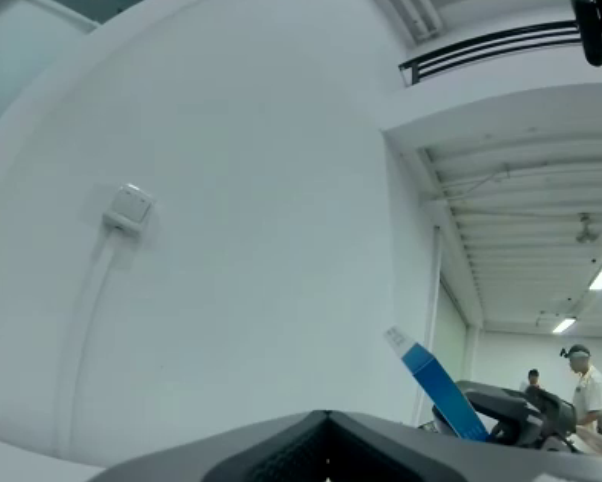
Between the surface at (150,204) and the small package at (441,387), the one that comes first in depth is the small package at (441,387).
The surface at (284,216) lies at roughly 736 millimeters from the camera.
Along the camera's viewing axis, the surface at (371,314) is 1004 millimeters out.
